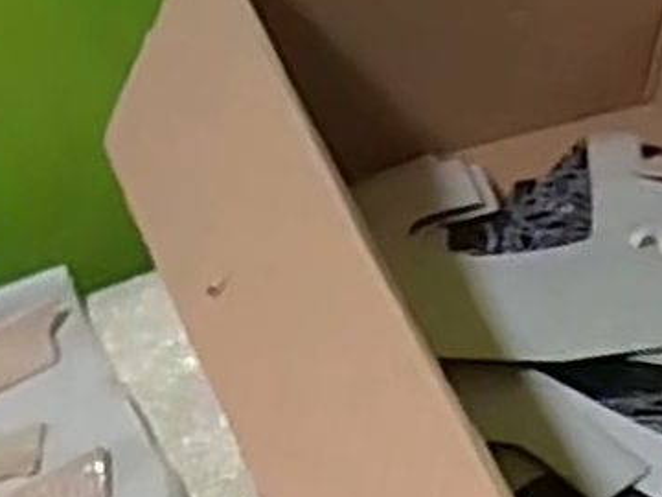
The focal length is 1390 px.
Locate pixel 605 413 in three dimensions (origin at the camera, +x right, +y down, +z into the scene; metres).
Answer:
(0.111, 0.066, 0.549)

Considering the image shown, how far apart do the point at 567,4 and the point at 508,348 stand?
211 mm

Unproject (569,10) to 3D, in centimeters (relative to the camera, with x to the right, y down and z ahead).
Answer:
(11.9, -11.9, 69.0)

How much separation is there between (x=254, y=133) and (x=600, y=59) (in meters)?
0.258

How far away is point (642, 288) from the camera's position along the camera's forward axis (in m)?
0.597

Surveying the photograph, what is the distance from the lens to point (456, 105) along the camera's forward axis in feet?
2.306

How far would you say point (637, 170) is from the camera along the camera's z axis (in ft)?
2.230

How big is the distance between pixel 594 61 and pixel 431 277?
0.657ft

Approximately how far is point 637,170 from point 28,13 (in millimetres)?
298

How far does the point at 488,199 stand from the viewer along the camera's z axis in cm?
67.1

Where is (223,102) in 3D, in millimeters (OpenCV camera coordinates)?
(-41, -57, 555)

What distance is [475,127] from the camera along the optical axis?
71.8 centimetres

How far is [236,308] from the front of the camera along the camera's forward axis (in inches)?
21.45

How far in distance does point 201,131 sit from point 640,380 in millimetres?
205

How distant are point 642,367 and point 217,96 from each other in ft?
0.665

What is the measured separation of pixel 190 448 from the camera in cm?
66.4

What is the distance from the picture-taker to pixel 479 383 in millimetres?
561

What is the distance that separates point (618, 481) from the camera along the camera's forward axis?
0.525 metres
